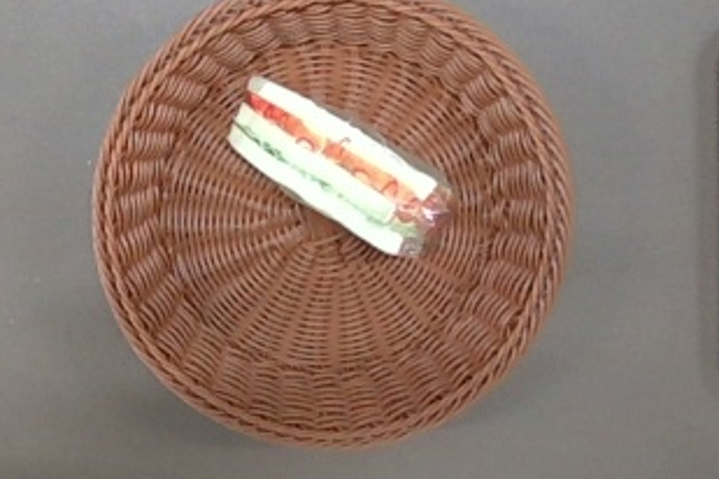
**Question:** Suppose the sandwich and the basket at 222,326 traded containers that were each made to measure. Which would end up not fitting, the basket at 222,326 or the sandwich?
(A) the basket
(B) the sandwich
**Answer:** A

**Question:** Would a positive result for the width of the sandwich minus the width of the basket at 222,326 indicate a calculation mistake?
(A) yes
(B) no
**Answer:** A

